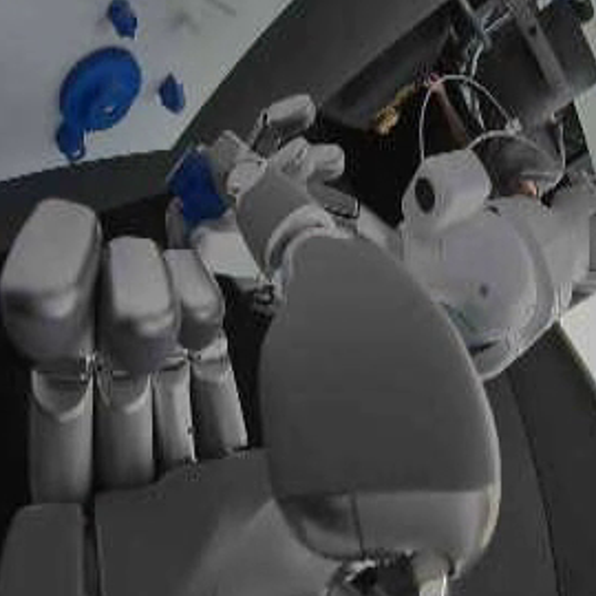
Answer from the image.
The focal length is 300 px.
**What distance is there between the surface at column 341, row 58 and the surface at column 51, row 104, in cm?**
46.1

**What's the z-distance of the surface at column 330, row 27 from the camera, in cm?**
33.0

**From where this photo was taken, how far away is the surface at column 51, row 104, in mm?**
134

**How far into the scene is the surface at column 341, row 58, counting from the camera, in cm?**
45.4

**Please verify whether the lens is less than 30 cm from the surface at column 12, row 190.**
Yes.

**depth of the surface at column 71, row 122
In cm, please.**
14.8

